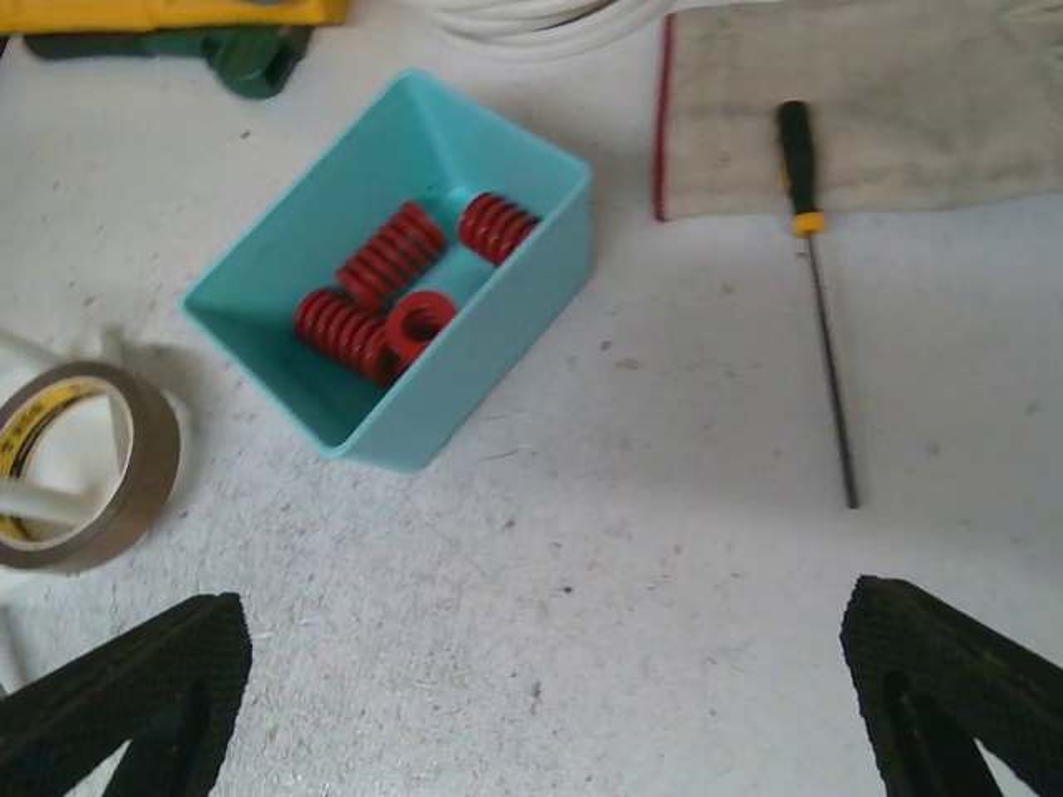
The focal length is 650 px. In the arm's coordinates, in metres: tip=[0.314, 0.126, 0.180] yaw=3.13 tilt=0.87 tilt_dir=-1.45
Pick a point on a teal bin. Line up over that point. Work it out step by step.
Teal bin: pixel (426, 145)
Spot straight below the gripper: (610, 643)
Error right in the image ≈ -0.075 m
Error up in the image ≈ 0.223 m
Image right, in the arm's axes = (cos(yaw), sin(yaw)) = (cos(3.13), sin(3.13)) = (-1.000, 0.012)
Image up, in the arm's axes = (-sin(yaw), cos(yaw)) = (-0.012, -1.000)
Move = error right × image right + error up × image up = -0.075 × (-1.000, 0.012) + 0.223 × (-0.012, -1.000) = (0.072, -0.224) m
Target = tip + move = (0.314, 0.126) + (0.072, -0.224) = (0.386, -0.098) m
Distance to move = √(0.072² + (-0.224)²) = 0.235 m
Lined up already (within 0.02 m)? 0.235 ≥ 0.02, so no
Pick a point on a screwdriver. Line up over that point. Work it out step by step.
Screwdriver: pixel (791, 115)
Spot straight below the gripper: (610, 643)
Error right in the image ≈ 0.092 m
Error up in the image ≈ 0.213 m
Image right, in the arm's axes = (cos(yaw), sin(yaw)) = (cos(3.13), sin(3.13)) = (-1.000, 0.012)
Image up, in the arm's axes = (-sin(yaw), cos(yaw)) = (-0.012, -1.000)
Move = error right × image right + error up × image up = 0.092 × (-1.000, 0.012) + 0.213 × (-0.012, -1.000) = (-0.095, -0.212) m
Target = tip + move = (0.314, 0.126) + (-0.095, -0.212) = (0.219, -0.086) m
Distance to move = √((-0.095)² + (-0.212)²) = 0.232 m
Lined up already (within 0.02 m)? 0.232 ≥ 0.02, so no
